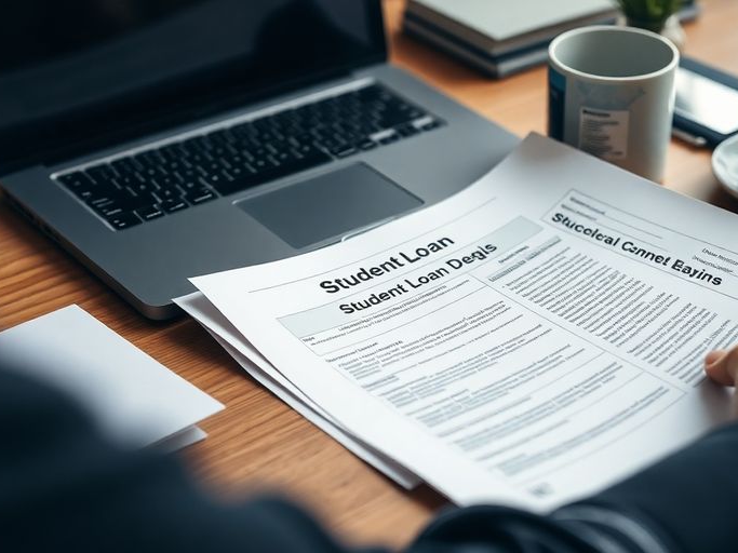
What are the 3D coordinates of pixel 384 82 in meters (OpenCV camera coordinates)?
(0.02, -0.20, 1.06)

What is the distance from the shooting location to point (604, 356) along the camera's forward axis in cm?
69

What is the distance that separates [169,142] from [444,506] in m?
0.50

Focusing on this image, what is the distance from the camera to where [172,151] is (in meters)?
0.96

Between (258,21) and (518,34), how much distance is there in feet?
0.91

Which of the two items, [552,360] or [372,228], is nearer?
[552,360]

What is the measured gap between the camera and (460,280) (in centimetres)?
78

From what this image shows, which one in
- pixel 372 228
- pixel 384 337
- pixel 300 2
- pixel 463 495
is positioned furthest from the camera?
pixel 300 2

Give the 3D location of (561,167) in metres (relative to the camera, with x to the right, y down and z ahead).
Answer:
(0.16, -0.09, 0.88)

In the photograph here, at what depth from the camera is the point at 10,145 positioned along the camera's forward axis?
92 centimetres

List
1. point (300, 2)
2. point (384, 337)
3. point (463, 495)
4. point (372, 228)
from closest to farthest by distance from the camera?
point (463, 495) → point (384, 337) → point (372, 228) → point (300, 2)

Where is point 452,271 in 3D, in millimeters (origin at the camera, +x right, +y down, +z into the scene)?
(63, -4, 787)

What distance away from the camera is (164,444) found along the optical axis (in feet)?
2.15

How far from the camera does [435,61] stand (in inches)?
45.7

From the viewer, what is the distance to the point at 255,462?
25.5 inches

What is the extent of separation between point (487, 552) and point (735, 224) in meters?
0.42

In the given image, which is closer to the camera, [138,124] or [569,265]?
[569,265]

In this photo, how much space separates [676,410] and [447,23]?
637mm

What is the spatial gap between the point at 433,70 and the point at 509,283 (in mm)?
437

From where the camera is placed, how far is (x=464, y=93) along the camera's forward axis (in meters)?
1.09

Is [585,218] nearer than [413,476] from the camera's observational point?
No

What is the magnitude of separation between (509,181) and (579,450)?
0.32 m

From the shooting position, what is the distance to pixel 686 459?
21.7 inches
